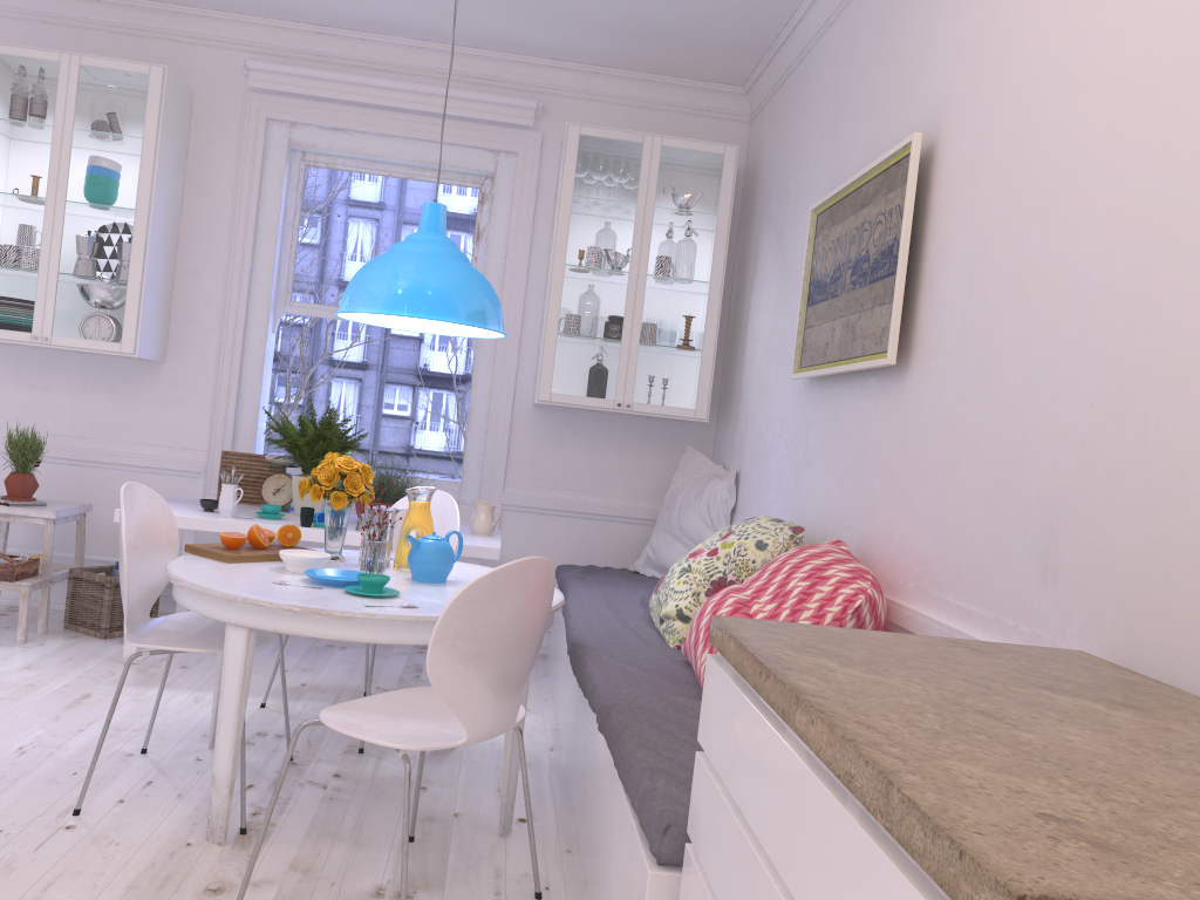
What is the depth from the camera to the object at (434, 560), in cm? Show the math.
Edges: (408, 554), (461, 554)
Actual size across the view ≈ 16.0 cm
Size in pixels = 461 − 408 = 53 px
Focal length ≈ 1040 px
Depth = focal length × actual size / size in pixels = 1040 × 16.0 / 53 = 314.0 cm
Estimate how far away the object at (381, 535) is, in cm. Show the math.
Edges: (377, 498), (366, 572)
Actual size across the view ≈ 22.2 cm
Size in pixels = √((377 − 366)² + (572 − 498)²) = 75 px
Depth = focal length × actual size / size in pixels = 1040 × 22.2 / 75 = 307.8 cm
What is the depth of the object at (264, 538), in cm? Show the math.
Edges: (220, 537), (301, 535)
Actual size across the view ≈ 25.2 cm
Size in pixels = √((301 − 220)² + (537 − 535)²) = 81 px
Depth = focal length × actual size / size in pixels = 1040 × 25.2 / 81 = 323.6 cm
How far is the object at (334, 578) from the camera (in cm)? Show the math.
Edges: (304, 573), (358, 576)
Actual size across the view ≈ 15.0 cm
Size in pixels = √((358 − 304)² + (576 − 573)²) = 54 px
Depth = focal length × actual size / size in pixels = 1040 × 15.0 / 54 = 288.9 cm
